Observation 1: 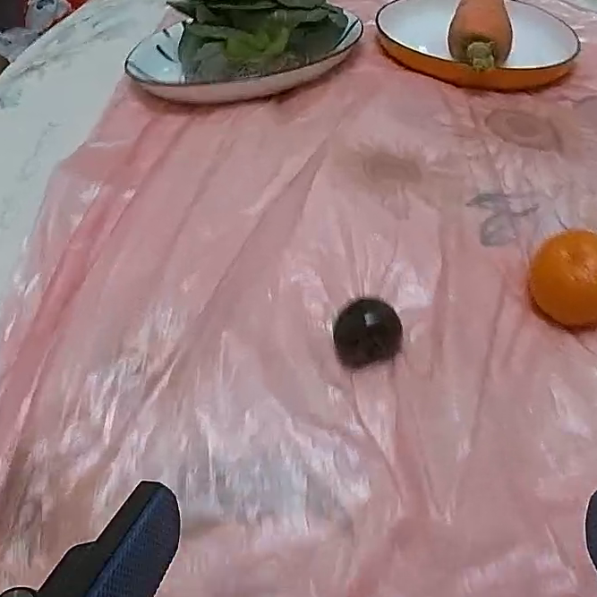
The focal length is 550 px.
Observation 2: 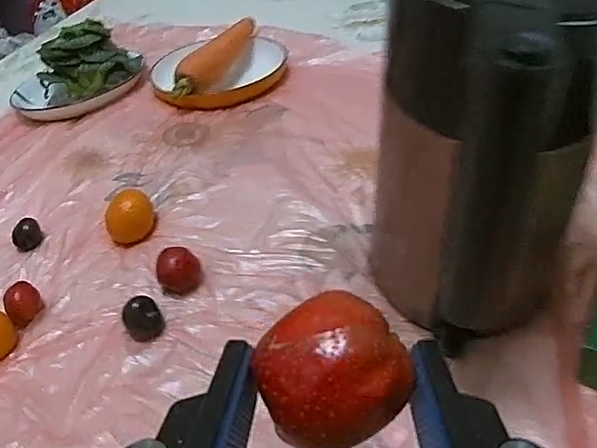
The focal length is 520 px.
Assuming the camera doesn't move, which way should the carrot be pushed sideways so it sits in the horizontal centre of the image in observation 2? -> right
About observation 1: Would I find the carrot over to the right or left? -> right
